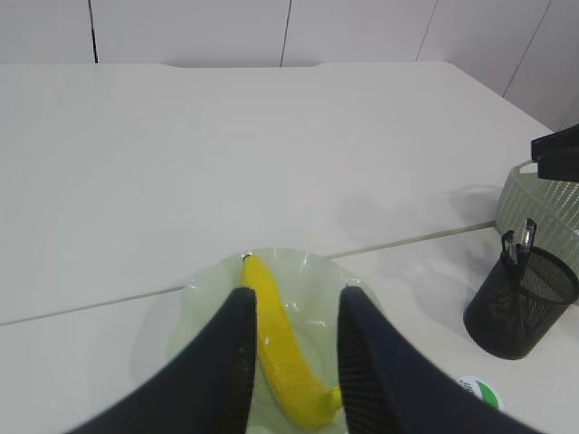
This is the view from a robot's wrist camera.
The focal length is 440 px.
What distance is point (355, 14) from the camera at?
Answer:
I'd say 104.9 cm.
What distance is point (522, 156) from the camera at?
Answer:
I'd say 89.3 cm.
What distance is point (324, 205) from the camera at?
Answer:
I'd say 67.1 cm.
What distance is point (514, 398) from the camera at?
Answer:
I'd say 47.1 cm.
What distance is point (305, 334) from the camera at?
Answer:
I'd say 48.5 cm.
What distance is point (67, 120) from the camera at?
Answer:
I'd say 73.3 cm.
